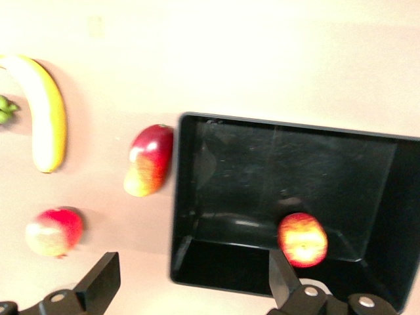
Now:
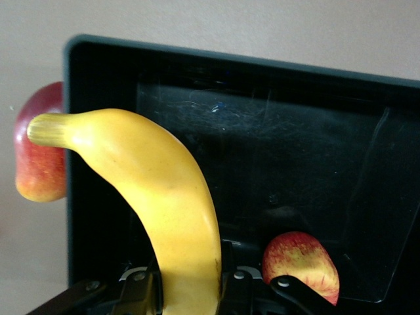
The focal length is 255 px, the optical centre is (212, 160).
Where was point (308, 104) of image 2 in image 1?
[304, 131]
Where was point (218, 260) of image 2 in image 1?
moved
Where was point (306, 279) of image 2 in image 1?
[304, 239]
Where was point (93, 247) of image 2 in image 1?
[179, 221]
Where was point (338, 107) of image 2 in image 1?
[324, 133]
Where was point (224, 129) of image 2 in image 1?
[251, 148]
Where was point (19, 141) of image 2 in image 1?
[133, 160]
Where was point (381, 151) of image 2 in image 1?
[353, 160]
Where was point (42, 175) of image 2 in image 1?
[145, 180]
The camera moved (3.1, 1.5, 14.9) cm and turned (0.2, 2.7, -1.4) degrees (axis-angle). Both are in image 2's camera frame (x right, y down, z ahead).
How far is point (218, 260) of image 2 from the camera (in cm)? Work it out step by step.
In image 1: it moved, so can't triangulate
Depth: about 12.1 cm
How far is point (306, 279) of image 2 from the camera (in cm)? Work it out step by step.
In image 1: (304, 239)
Lens distortion: small
Corrected for the turn = (304, 239) rotated by (-0.2, -2.7, 1.4) degrees = (289, 241)
Parallax in y = 241 - 279 = -38 px
Pixels from centre = 241 - 160 = 81 px
Depth = (focal length * move down - pixels from centre * move ahead) / parallax = (255 * 1.5 - 81 * 14.9) / (-38) = (382.5 - 1206.9) / (-38) = -824.4 / (-38) = 21.7 cm
